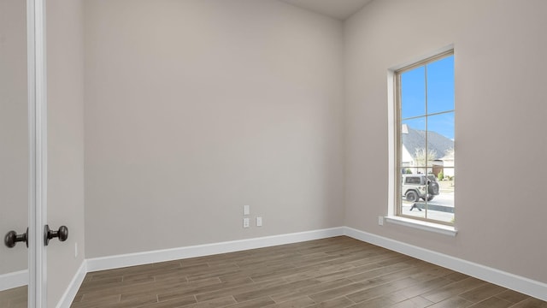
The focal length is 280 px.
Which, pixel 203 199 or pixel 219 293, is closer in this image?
pixel 219 293

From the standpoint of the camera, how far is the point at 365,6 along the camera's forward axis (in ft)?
13.1

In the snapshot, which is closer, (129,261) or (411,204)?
(129,261)

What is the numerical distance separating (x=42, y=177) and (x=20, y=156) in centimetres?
25

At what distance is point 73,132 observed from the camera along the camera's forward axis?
2.36 metres

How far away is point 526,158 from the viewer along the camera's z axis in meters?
2.33

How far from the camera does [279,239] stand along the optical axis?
12.3 feet

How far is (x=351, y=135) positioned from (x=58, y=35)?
3556mm

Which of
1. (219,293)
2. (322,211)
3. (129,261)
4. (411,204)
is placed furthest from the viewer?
(322,211)

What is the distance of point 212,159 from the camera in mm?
3367

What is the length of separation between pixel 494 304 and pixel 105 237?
346 centimetres

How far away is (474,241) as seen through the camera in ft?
8.73

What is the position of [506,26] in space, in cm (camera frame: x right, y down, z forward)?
(205, -112, 248)

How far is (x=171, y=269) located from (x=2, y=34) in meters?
2.61

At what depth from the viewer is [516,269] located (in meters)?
2.36

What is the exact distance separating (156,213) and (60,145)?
1342 millimetres

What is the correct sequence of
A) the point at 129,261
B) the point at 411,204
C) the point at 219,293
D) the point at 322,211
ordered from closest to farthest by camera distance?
the point at 219,293 < the point at 129,261 < the point at 411,204 < the point at 322,211

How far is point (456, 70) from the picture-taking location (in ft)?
9.41

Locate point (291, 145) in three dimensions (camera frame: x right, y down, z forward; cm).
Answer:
(26, -11, 394)

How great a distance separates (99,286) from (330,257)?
229cm

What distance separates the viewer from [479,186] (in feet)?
8.70

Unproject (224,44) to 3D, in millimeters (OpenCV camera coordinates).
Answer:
(-609, -1362, 3484)

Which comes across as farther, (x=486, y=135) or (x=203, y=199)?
(x=203, y=199)
